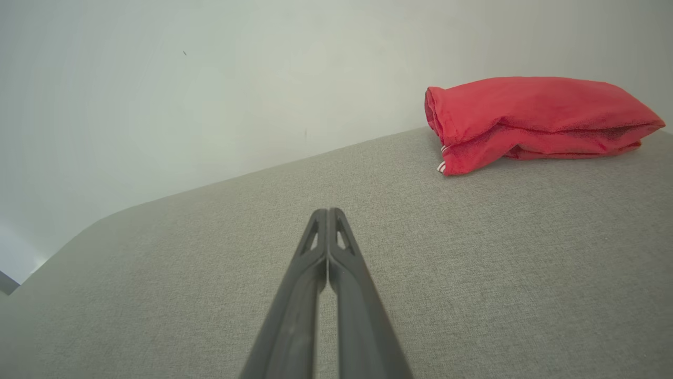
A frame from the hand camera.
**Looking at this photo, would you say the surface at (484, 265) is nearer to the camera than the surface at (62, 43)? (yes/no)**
Yes.

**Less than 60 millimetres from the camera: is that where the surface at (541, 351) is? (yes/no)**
No.

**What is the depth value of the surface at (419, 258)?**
About 222 millimetres.

